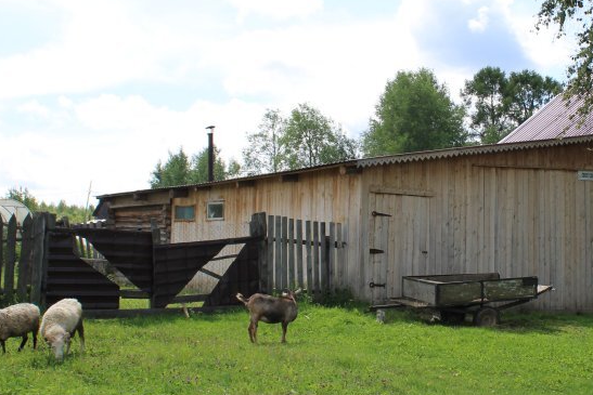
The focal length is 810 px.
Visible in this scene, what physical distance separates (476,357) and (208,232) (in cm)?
1326

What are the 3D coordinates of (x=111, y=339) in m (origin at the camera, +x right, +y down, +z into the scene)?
(-2.36, 1.84, 10.80)

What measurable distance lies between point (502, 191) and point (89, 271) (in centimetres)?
880

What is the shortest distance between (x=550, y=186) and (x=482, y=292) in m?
4.44

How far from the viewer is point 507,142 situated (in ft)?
58.9

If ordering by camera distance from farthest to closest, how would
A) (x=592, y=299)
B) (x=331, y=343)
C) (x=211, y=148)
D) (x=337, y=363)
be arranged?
(x=211, y=148) → (x=592, y=299) → (x=331, y=343) → (x=337, y=363)

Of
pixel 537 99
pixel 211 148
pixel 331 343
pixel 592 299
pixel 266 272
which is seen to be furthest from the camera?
pixel 537 99

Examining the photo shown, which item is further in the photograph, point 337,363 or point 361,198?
point 361,198

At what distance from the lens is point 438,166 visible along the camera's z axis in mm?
16647

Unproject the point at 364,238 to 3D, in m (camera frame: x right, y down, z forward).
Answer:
(1.37, 0.82, 15.94)

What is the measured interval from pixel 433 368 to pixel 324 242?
6780 mm

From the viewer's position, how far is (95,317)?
42.0 feet

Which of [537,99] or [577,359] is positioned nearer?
[577,359]

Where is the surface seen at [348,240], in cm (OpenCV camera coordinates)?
(107, 88, 1625)

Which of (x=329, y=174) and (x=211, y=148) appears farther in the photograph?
(x=211, y=148)

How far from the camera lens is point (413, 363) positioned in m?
9.78

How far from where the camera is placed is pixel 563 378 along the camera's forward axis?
9.21 metres

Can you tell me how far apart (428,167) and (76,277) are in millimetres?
7296

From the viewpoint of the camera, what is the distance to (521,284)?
14552 millimetres

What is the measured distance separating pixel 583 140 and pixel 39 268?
11305mm

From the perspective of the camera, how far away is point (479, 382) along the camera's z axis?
8696mm

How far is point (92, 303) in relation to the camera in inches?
516

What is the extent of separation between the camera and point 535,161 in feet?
57.0
